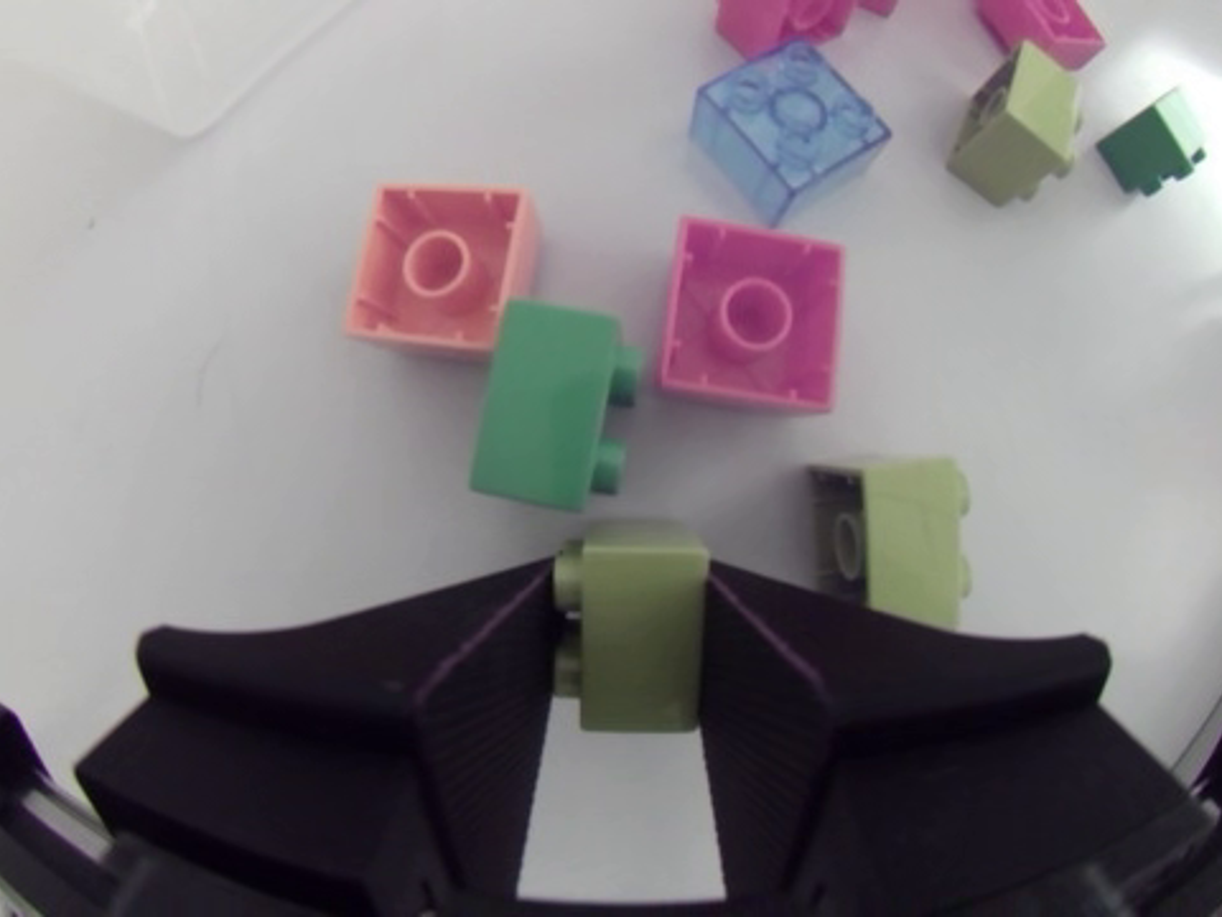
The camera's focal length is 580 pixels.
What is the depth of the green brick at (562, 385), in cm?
9.0
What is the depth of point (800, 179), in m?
0.104
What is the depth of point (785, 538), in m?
0.118
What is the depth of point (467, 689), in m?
0.051
